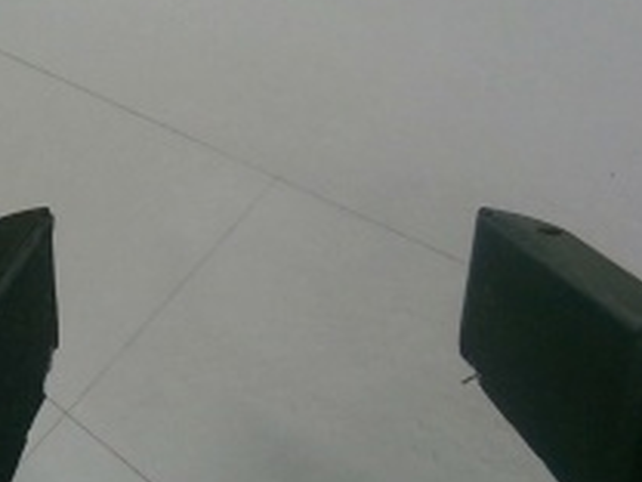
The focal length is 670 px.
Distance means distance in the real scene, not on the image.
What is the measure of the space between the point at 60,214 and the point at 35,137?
1.57 inches

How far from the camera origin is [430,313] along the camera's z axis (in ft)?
0.586

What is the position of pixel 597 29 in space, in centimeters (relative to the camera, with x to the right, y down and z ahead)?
(9.1, -7.1, 24.2)

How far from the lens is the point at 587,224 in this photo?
0.194 meters

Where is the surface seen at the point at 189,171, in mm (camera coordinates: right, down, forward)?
(-42, -22, 211)

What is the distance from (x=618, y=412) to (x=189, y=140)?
168 millimetres

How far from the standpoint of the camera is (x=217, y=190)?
8.11 inches

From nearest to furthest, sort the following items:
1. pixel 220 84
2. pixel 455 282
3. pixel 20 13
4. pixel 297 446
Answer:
pixel 297 446, pixel 455 282, pixel 220 84, pixel 20 13

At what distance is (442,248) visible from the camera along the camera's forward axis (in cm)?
19.1

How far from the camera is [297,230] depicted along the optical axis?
19.6cm

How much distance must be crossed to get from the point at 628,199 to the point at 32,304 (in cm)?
16.8

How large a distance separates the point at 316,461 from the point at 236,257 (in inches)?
2.41

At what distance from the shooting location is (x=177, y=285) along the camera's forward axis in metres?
0.185

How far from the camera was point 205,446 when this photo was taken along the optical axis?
15.8 centimetres

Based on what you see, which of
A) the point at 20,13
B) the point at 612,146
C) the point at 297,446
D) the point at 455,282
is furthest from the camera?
the point at 20,13

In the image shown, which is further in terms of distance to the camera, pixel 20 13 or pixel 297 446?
pixel 20 13

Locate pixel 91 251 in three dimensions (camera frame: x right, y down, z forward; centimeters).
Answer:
(-6.9, 0.3, 19.3)

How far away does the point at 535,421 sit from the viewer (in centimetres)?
9.2

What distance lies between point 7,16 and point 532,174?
217 millimetres

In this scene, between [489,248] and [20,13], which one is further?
[20,13]

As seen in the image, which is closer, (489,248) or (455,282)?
(489,248)

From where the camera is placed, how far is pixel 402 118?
221mm

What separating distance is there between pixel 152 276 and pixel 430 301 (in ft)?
0.248
